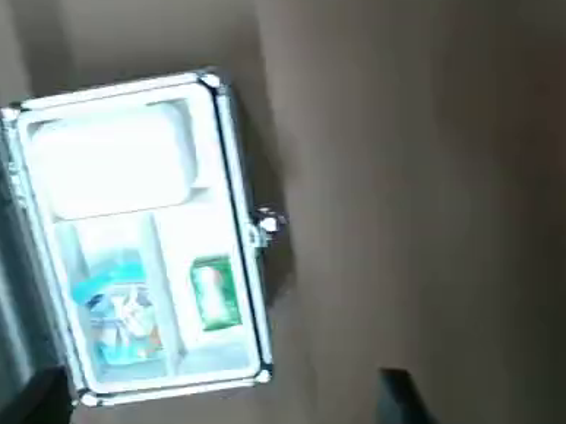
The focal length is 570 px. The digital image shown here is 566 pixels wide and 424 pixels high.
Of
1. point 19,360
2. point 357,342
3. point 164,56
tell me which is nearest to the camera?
point 19,360

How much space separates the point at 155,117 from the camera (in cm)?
40.3

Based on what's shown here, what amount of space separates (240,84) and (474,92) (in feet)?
0.71

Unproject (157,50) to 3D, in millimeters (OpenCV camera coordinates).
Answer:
(-113, -146, 502)

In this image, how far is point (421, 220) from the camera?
562mm

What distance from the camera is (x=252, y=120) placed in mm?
525

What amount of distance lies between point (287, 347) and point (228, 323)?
0.461 ft

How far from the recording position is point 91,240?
0.46 meters

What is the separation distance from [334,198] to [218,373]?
0.646ft

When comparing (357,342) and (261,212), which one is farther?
(357,342)

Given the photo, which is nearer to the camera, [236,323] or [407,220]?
[236,323]

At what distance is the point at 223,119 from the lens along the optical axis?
402 mm

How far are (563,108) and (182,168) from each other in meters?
0.36

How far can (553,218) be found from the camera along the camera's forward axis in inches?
22.38

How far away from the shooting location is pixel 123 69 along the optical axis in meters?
0.51

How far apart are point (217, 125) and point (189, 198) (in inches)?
2.54

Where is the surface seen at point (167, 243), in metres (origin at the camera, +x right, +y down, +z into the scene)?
(-0.094, 0.025, 0.458)

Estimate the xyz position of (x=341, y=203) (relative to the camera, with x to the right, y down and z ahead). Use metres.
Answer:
(0.056, -0.008, 0.553)

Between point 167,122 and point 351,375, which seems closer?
point 167,122

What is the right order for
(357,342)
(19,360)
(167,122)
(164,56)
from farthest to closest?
(357,342) → (164,56) → (19,360) → (167,122)

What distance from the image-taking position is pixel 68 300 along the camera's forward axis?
1.463ft

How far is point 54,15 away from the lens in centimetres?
48.9

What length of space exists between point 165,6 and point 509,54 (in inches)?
12.33
